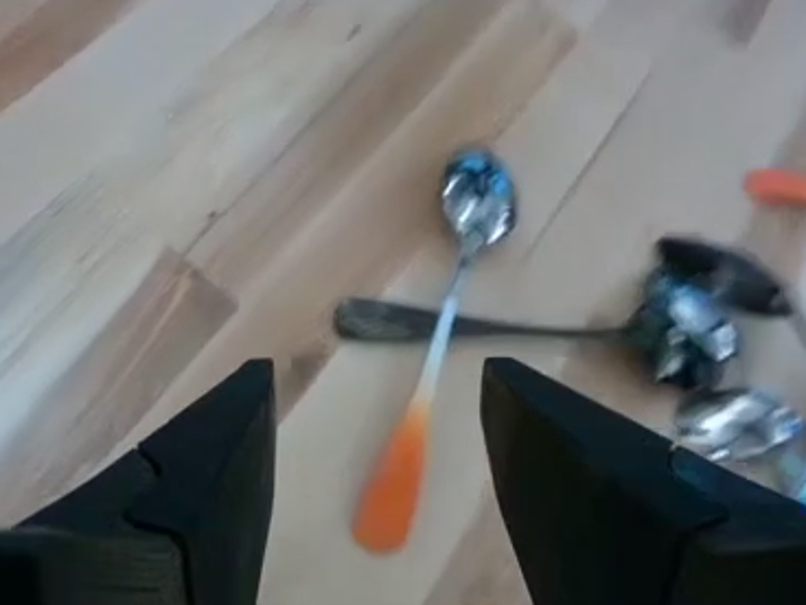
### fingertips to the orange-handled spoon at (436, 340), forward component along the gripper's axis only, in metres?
About 0.187 m.

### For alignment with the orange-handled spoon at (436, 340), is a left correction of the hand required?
no

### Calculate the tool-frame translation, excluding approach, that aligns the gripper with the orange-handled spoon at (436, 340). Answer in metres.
Right by 0.042 m / down by 0.082 m.

